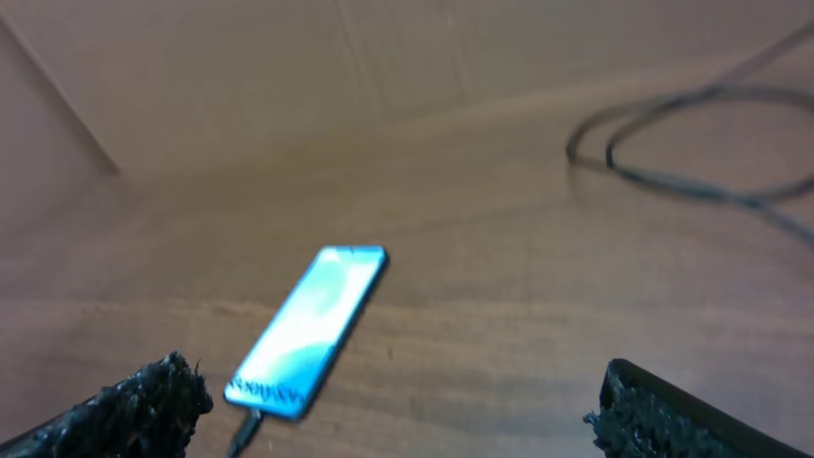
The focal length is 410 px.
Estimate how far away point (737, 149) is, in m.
0.33
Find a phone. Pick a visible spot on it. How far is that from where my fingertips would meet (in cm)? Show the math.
Where the fingertips would meet: pixel (402, 378), depth ~ 9.5 cm
Phone: pixel (281, 373), depth ~ 29.4 cm
Ahead = object depth - fingertip depth = 29.4 - 9.5 = 19.9 cm
Right of the fingertips ~ -8.6 cm
Down from the fingertips ~ 7.0 cm
Straight-line distance = sqrt(ahead**2 + right**2 + down**2) = sqrt(19.9**2 + (-8.6)**2 + 7.0**2) = 22.8 cm
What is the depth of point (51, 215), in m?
0.87
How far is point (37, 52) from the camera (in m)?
0.80
